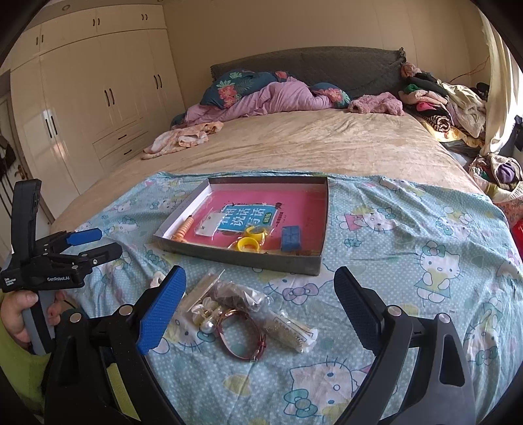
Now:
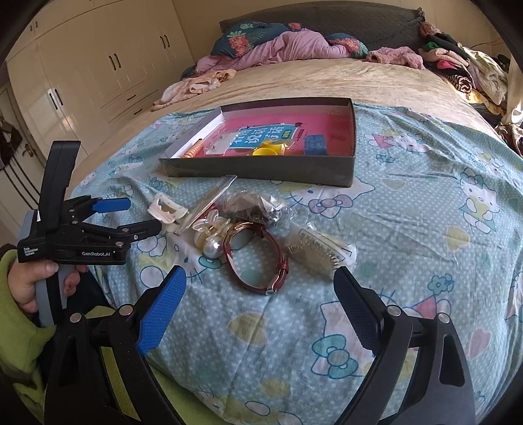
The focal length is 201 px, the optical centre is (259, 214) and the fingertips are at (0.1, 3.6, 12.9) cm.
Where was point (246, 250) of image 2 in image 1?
[234, 328]
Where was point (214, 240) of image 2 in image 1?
[209, 321]
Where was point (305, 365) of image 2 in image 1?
[279, 409]
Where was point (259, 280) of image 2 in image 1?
[244, 351]
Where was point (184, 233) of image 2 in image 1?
[184, 313]
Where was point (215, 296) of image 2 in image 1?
[212, 362]
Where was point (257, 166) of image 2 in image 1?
[241, 258]
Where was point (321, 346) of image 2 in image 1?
[290, 396]
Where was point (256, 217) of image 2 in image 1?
[241, 306]
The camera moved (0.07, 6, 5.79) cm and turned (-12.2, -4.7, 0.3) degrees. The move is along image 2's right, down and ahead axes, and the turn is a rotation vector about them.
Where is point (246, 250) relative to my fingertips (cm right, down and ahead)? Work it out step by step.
Same point in image 1: (234, 328)
Lens distortion: too large to triangulate
Depth by eye ≈ 19.5 cm
Right of the camera = (x − centre x) × depth ÷ focal length = (246 − 259) × 19.5 ÷ 201 = -1.3 cm
Down from the camera = (y − centre y) × depth ÷ focal length = (250 − 214) × 19.5 ÷ 201 = 3.5 cm
Offset = (right, down, depth) − fingertips = (-1.3, 3.5, 19.5) − (0.1, 3.6, 12.9) = (-1.4, -0.1, 6.6) cm
Between the fingers? no
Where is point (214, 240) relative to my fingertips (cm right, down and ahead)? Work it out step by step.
Same point in image 1: (209, 321)
Lens distortion: too large to triangulate
Depth by eye ≈ 19.3 cm
Right of the camera = (x − centre x) × depth ÷ focal length = (214 − 259) × 19.3 ÷ 201 = -4.3 cm
Down from the camera = (y − centre y) × depth ÷ focal length = (240 − 214) × 19.3 ÷ 201 = 2.5 cm
Offset = (right, down, depth) − fingertips = (-4.3, 2.5, 19.3) − (0.1, 3.6, 12.9) = (-4.4, -1.1, 6.4) cm
Between the fingers? no
